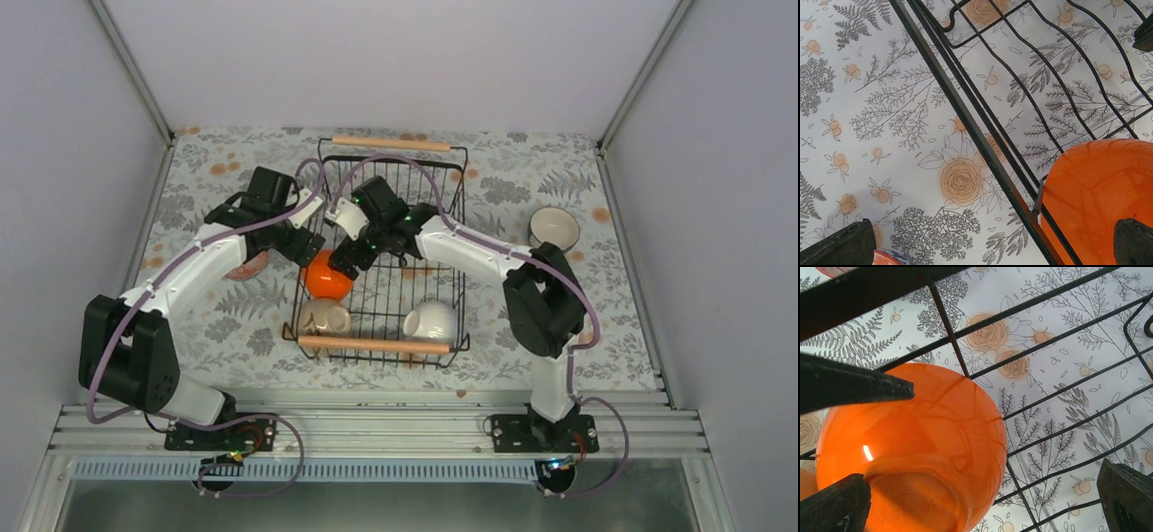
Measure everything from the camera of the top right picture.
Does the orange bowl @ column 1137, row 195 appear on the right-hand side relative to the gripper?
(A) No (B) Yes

B

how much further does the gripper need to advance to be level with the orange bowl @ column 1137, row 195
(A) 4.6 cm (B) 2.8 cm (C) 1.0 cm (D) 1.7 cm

B

